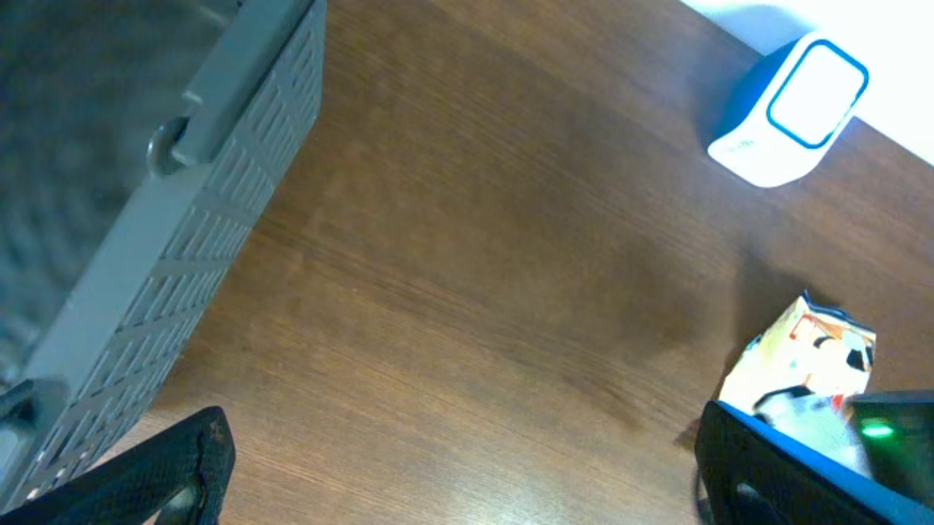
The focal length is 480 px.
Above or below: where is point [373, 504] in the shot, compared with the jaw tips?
below
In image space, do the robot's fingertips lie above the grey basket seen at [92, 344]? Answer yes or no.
no
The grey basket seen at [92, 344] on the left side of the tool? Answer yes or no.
yes
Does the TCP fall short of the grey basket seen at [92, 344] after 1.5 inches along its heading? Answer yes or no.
yes
